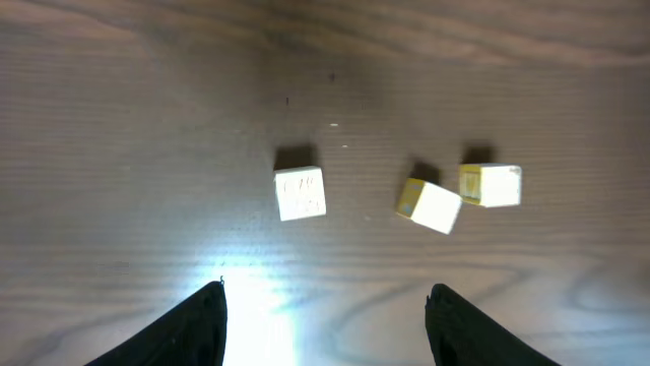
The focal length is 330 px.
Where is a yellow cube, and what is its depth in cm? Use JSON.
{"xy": [491, 181], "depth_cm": 24.3}
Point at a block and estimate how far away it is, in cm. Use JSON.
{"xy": [430, 203], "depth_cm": 23.3}
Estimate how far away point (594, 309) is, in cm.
31.6
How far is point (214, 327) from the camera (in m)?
0.09
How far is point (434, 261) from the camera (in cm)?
27.3
